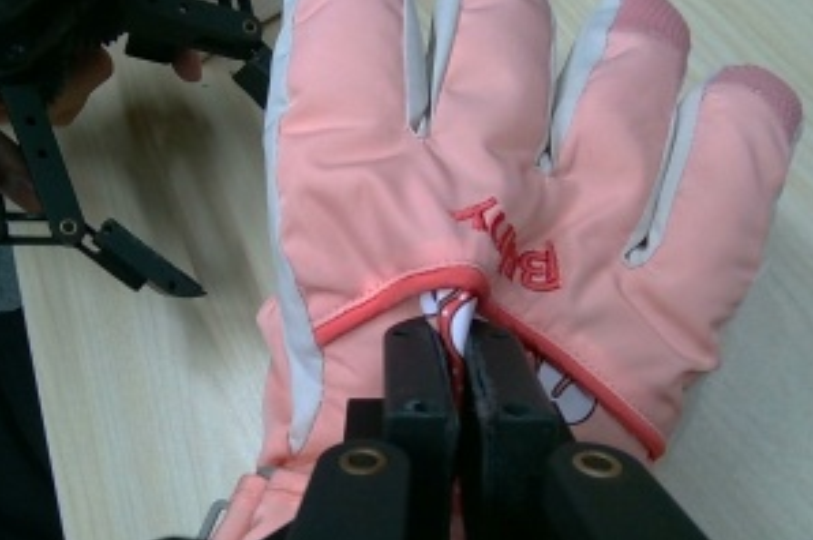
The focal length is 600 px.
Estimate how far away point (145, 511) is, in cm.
21.1
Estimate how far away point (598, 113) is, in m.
0.124
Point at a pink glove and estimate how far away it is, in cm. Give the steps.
Location: (500, 192)
Edges: (275, 252), (736, 307)
Span in the image = sqrt((736 - 275)^2 + (307 - 252)^2) = 464 px
True span: about 9.2 cm
Depth = focal length * true span / span in the image = 600 * 9.2 / 464 = 11.9 cm
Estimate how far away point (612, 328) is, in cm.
11.3
